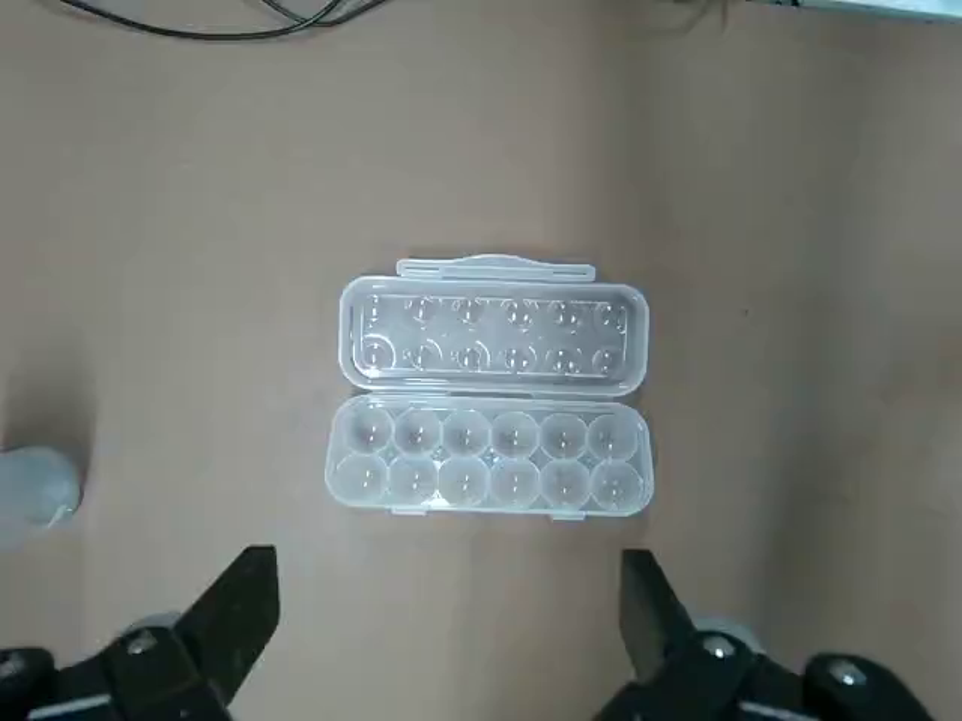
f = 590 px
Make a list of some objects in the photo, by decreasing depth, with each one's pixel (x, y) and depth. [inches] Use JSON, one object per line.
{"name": "clear plastic egg container", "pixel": [480, 323], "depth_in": 23.1}
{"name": "clear plastic egg container", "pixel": [400, 452], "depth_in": 22.4}
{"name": "black cable", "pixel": [304, 23], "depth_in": 22.4}
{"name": "translucent white bottle", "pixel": [39, 487], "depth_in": 22.2}

